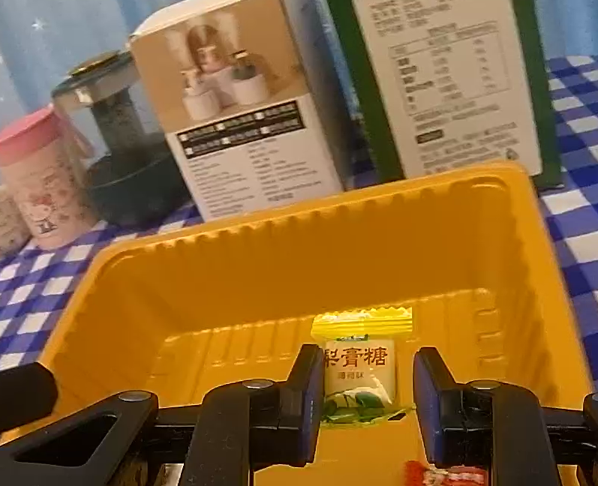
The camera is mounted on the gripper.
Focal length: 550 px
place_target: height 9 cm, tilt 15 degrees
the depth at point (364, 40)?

32.1 cm

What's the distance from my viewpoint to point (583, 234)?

31.9 cm

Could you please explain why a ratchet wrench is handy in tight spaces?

It can turn a fastener with short back-and-forth strokes without being lifted off and repositioned.

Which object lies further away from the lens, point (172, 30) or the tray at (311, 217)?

point (172, 30)

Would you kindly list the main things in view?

Gripper, yellow tray, wrapped candy, red packet, boxes, pink container, dark green container, tablecloth

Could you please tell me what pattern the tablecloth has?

Blue and white checks

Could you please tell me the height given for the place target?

9 cm

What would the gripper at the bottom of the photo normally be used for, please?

Grasping and moving objects

